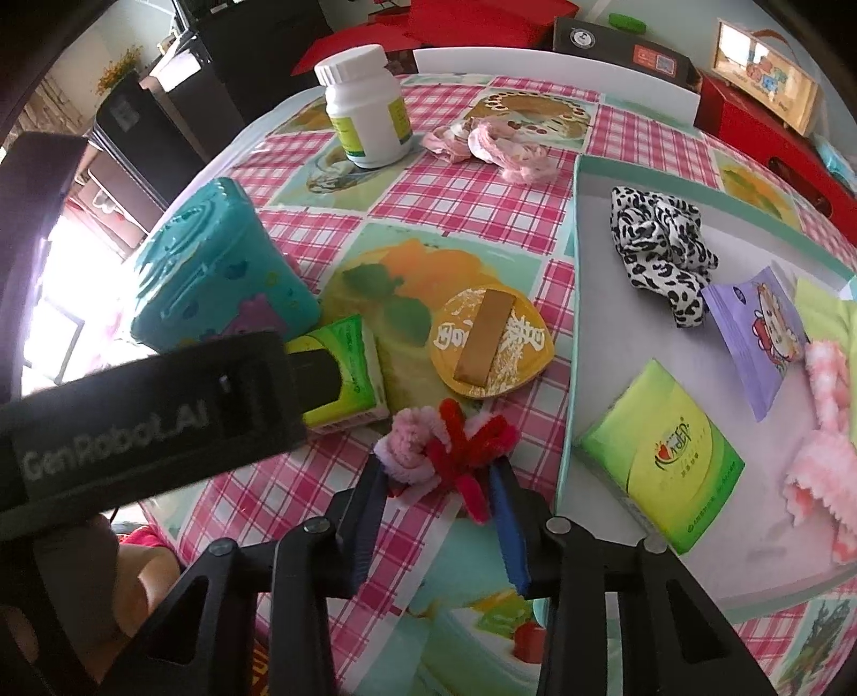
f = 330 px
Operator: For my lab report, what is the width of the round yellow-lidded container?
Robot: 2.0 in
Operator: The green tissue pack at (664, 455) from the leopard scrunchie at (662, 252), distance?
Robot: 3.6 in
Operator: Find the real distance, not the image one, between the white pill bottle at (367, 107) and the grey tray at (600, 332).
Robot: 8.4 in
